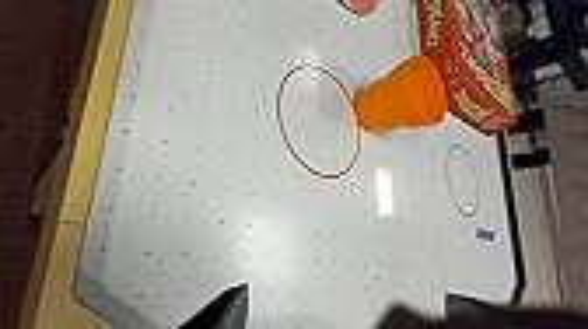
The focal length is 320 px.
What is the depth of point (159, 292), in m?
0.215
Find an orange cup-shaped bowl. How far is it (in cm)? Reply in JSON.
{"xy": [404, 92], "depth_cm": 32.7}
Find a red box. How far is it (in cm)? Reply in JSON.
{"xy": [467, 61], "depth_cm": 52.2}
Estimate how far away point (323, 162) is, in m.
0.339
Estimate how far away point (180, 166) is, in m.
0.239
